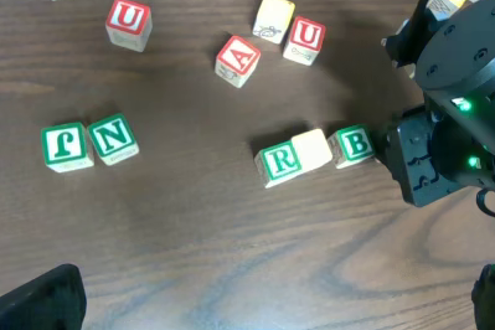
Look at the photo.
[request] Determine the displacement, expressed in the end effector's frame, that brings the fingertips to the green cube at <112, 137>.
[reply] 5.1 in to the left, 2.4 in down, 8.5 in forward
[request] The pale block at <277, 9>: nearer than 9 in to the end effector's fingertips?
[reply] No
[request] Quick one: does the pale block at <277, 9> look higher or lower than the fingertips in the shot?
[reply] Higher
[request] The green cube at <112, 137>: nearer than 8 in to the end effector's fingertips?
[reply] No
